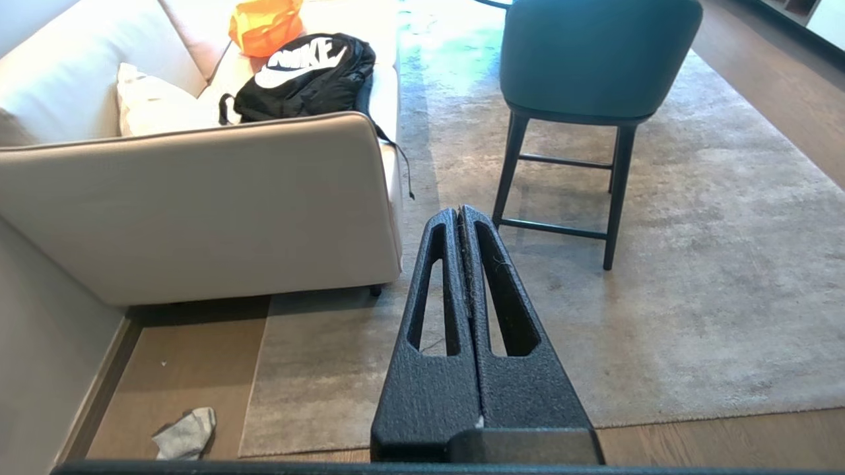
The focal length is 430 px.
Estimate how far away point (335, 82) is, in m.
1.21
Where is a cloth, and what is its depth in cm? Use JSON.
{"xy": [185, 432], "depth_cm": 103.8}
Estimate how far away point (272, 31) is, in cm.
145.9
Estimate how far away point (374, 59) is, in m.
1.31
